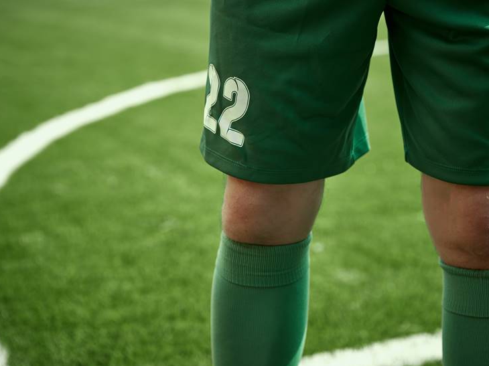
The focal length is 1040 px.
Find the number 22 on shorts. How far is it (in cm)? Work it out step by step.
Position in the image: (230, 110)
Endpoints: (212, 64), (230, 142)
Apparent size = √((230 - 212)² + (142 - 64)²) = 80 px
Actual size ≈ 9.8 cm
Depth = focal length · actual size / apparent size = 1040 · 9.8 / 80 = 127.4 cm
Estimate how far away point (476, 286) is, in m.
1.272
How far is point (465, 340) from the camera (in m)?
1.286
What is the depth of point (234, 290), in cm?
135.1
